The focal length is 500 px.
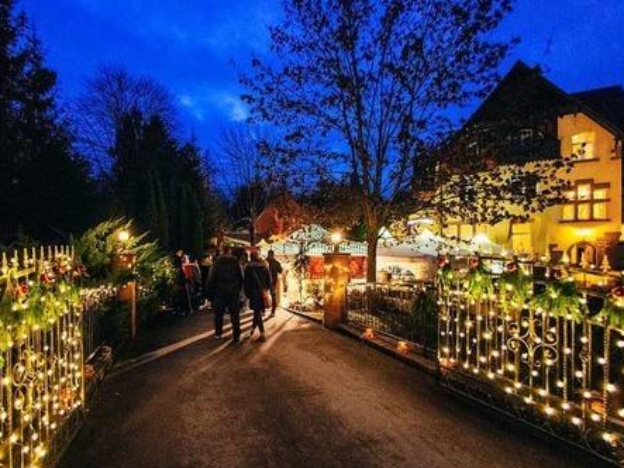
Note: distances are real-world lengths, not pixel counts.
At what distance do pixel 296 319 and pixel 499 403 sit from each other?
23.7ft

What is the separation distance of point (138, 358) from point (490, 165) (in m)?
8.38

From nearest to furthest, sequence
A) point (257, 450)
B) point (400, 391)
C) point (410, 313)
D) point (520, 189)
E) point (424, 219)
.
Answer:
point (257, 450)
point (400, 391)
point (410, 313)
point (520, 189)
point (424, 219)

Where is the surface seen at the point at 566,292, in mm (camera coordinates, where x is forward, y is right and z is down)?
(4390, 2185, 503)

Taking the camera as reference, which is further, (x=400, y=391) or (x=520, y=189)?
(x=520, y=189)

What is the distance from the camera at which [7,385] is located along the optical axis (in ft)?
10.2

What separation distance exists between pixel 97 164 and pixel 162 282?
24357mm

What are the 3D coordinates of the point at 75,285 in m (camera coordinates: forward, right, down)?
(5.32, -2.60, 0.57)

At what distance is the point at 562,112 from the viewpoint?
69.8 feet

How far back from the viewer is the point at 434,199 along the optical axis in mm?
11770

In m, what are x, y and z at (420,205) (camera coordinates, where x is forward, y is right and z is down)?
(11.89, 2.55, -0.68)

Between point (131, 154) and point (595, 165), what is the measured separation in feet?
87.4

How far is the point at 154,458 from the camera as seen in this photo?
399 cm

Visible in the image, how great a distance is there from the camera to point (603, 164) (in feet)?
75.1

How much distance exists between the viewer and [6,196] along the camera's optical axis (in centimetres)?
1544

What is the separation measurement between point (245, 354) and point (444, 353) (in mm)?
3115

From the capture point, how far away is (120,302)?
8705 mm

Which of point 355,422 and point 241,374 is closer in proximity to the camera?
point 355,422

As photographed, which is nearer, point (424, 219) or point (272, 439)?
point (272, 439)

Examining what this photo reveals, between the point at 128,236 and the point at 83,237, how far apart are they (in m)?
3.26

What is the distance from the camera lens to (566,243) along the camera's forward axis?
2355 centimetres

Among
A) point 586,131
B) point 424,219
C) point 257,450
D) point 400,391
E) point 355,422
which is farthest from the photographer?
point 586,131

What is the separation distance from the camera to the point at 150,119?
1320 inches
